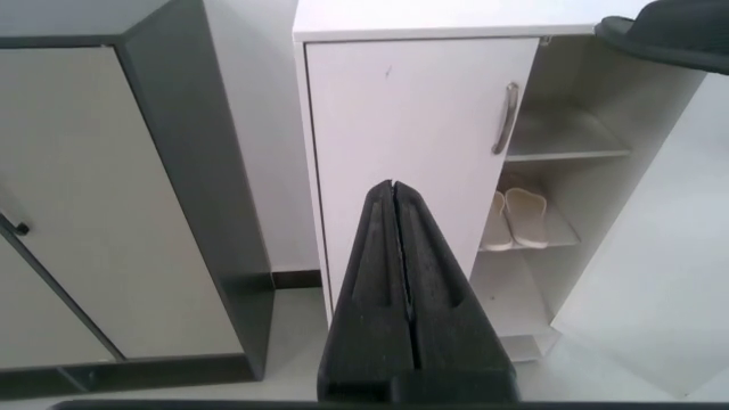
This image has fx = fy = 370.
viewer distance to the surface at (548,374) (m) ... 0.94
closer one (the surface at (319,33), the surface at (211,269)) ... surface at (319,33)
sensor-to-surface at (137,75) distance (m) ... 0.40
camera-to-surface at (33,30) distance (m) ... 0.38
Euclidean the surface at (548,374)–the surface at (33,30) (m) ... 1.15
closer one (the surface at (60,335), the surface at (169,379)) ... surface at (60,335)
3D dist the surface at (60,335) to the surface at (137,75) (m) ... 0.61
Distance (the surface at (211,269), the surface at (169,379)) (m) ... 0.50
